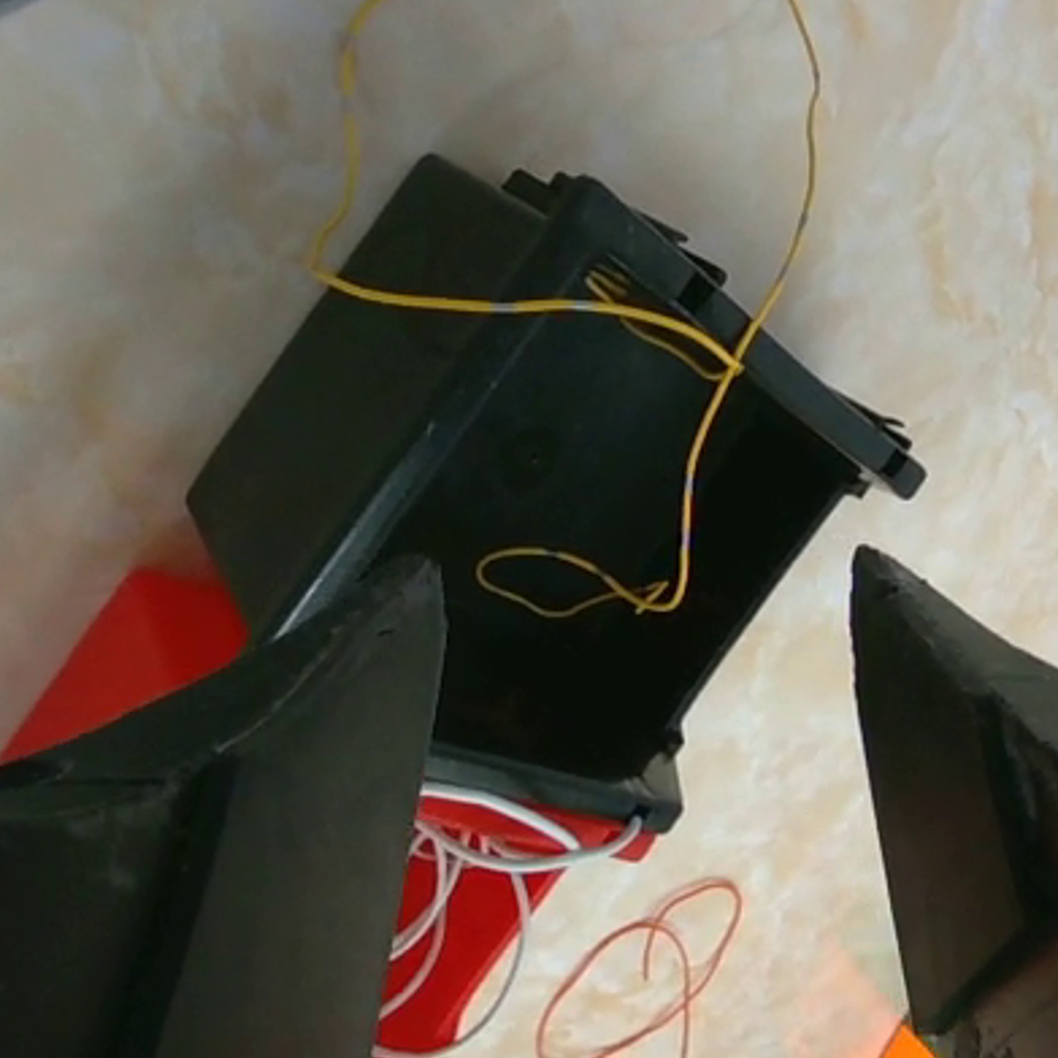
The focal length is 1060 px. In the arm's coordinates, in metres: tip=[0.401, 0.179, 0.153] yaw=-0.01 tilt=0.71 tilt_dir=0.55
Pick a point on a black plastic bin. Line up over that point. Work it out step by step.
Black plastic bin: pixel (447, 437)
Where the gripper would land: (408, 371)
Offset right in the image ≈ -0.004 m
Offset up in the image ≈ -0.002 m
Image right, in the arm's axes = (cos(yaw), sin(yaw)) = (cos(-0.01), sin(-0.01)) = (1.000, -0.010)
Image up, in the arm's axes = (-sin(yaw), cos(yaw)) = (0.010, 1.000)
Move = offset right × image right + offset up × image up = -0.004 × (1.000, -0.010) + (-0.002) × (0.010, 1.000) = (-0.004, -0.002) m
New position = tip + move = (0.401, 0.179) + (-0.004, -0.002) = (0.397, 0.177) m
Length of the move = √((-0.004)² + (-0.002)²) = 0.004 m
Lined up to begin with (within 0.02 m)? 0.004 < 0.02, so yes
